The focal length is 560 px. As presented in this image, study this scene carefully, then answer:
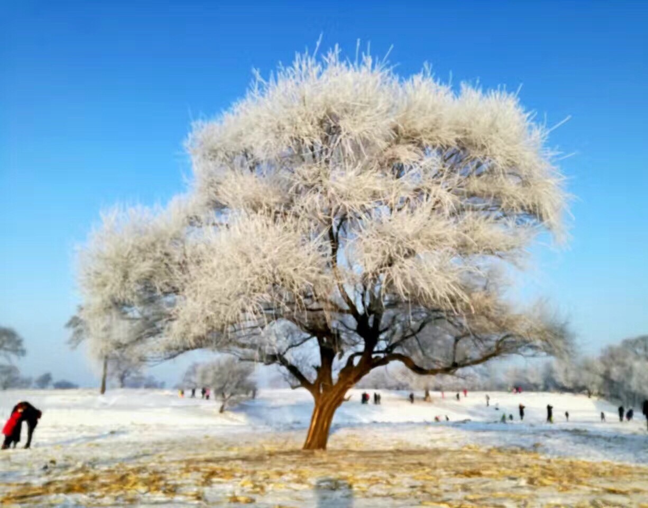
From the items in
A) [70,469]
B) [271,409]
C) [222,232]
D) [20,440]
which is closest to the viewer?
[70,469]

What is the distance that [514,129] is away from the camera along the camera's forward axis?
13.6m

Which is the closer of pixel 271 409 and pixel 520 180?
pixel 520 180

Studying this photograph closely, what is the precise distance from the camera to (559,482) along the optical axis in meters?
8.62

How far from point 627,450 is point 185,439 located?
43.6ft

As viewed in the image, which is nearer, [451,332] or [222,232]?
[222,232]

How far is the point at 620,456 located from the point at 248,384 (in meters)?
40.9

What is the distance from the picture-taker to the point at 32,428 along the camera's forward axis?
1560 cm

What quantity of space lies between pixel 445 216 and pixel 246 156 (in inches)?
222

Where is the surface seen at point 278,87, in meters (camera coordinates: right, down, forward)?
(-1.14, -4.19, 13.98)

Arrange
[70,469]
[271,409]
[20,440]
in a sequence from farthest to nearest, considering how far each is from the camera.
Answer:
[271,409]
[20,440]
[70,469]

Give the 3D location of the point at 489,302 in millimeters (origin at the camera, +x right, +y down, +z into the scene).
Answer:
(3932, 1151, 13227)

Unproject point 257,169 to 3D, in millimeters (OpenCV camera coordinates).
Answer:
(-1749, -2206, 14539)

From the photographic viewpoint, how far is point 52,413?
124 feet

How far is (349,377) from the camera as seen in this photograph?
14.6 metres

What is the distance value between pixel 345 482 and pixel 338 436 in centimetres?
1081

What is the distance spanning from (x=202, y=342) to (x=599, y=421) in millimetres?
51135

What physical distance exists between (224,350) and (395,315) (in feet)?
14.9

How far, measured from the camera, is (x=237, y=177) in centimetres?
1401

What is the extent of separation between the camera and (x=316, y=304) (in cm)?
1305

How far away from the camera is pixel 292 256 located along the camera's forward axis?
38.4 ft

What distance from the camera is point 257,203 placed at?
13578 millimetres
